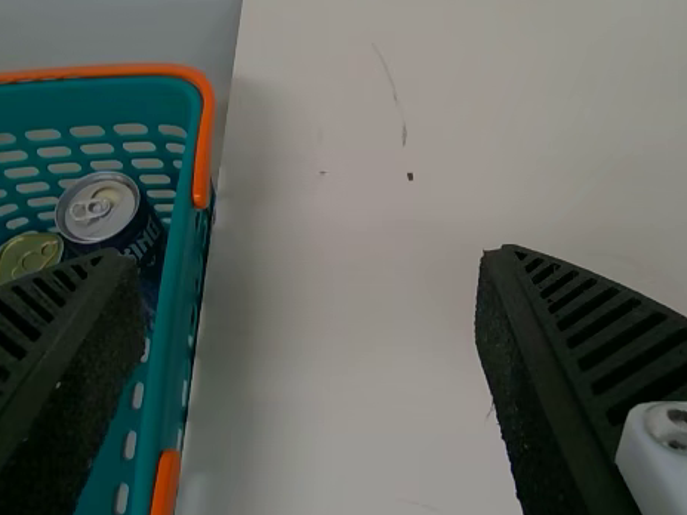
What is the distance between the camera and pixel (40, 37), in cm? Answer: 54.9 cm
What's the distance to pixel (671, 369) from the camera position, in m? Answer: 0.081 m
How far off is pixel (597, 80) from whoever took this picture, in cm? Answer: 40.9 cm
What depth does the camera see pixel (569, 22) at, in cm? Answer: 43.7 cm
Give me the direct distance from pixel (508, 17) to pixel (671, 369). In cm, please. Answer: 42.6 cm
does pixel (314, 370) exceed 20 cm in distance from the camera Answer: Yes
